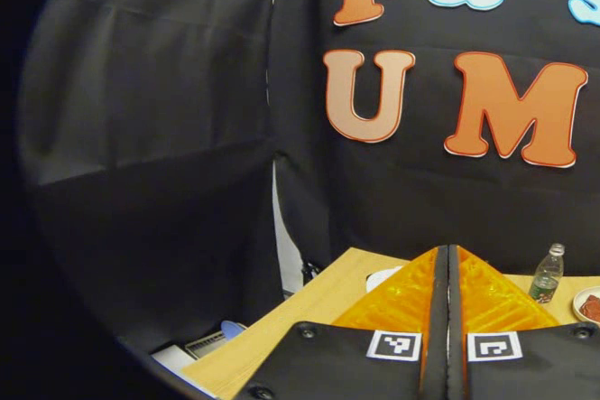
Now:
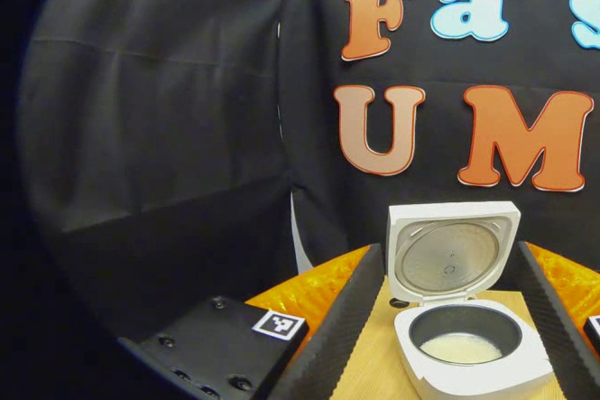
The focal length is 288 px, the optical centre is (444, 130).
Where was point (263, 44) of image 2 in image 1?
[257, 9]
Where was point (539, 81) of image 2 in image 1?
[532, 52]
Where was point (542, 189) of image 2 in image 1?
[531, 162]
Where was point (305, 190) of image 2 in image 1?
[288, 157]
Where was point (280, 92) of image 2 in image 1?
[270, 58]
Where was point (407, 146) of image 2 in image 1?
[394, 112]
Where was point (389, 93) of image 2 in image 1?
[379, 57]
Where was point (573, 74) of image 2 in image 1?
[568, 47]
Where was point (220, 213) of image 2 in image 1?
[198, 176]
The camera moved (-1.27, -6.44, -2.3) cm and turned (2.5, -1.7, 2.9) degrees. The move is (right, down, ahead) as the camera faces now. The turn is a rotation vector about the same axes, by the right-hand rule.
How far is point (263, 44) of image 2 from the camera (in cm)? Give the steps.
Same point in image 1: (257, 9)
Lens distortion: too large to triangulate
Depth ≈ 80.8 cm
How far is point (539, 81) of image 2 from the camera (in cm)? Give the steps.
Same point in image 1: (532, 52)
Lens distortion: too large to triangulate
Depth ≈ 72.6 cm
